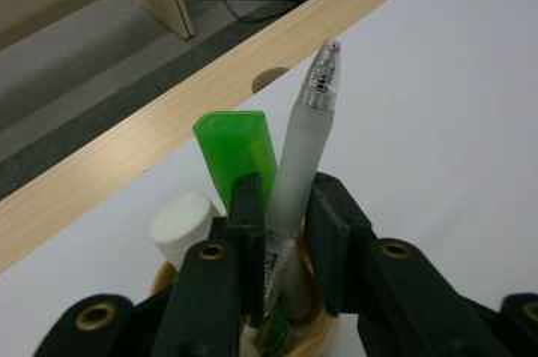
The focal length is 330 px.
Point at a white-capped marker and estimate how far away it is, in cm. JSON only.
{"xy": [184, 222], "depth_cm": 12.1}
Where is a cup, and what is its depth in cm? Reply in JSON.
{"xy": [322, 327], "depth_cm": 10.2}
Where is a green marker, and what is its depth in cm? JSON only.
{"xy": [235, 147], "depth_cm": 9.3}
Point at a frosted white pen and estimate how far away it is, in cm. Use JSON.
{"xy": [310, 125], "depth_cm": 8.4}
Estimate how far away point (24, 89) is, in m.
1.627
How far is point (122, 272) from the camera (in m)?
0.225
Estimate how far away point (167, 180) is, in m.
0.263
